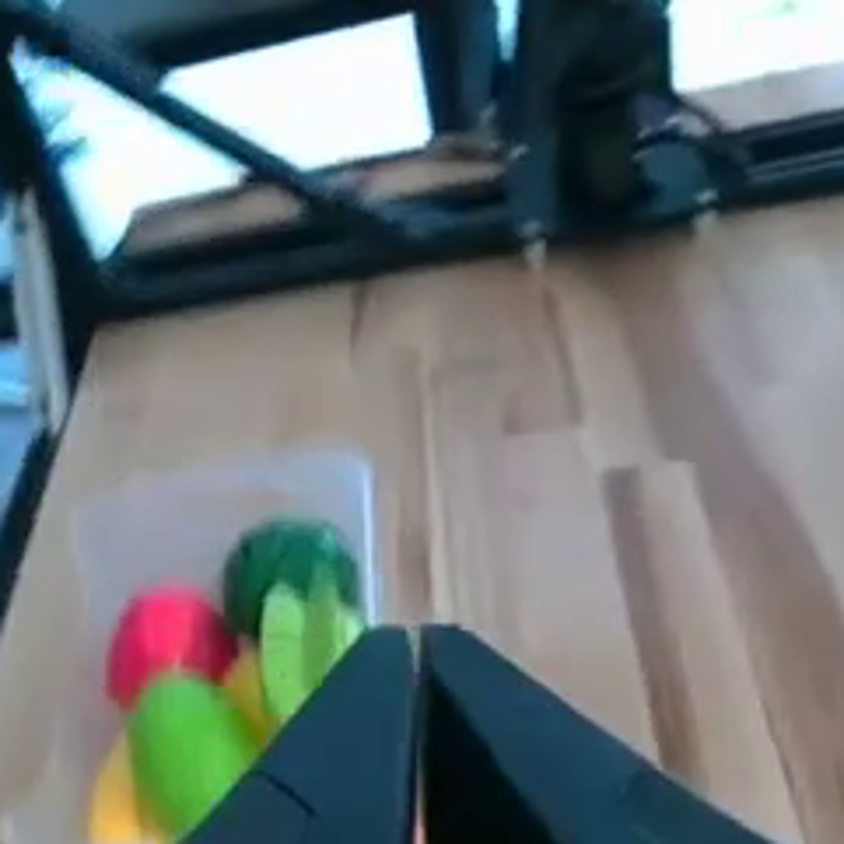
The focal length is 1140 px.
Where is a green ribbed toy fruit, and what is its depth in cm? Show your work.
Pixel: (288, 551)
Opposite edges: (221, 589), (353, 554)
Size in the image = sqrt((353 - 221)^2 + (589 - 554)^2) = 137 px
True size ≈ 6.1 cm
Depth = focal length * true size / size in the image = 1140 * 6.1 / 137 = 50.8 cm
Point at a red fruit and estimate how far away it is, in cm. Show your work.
Pixel: (173, 635)
Opposite edges: (109, 660), (221, 621)
Size in the image = sqrt((221 - 109)^2 + (660 - 621)^2) = 119 px
True size ≈ 5.2 cm
Depth = focal length * true size / size in the image = 1140 * 5.2 / 119 = 49.8 cm
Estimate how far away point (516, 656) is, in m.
0.52
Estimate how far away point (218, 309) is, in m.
0.81
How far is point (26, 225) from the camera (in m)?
0.78
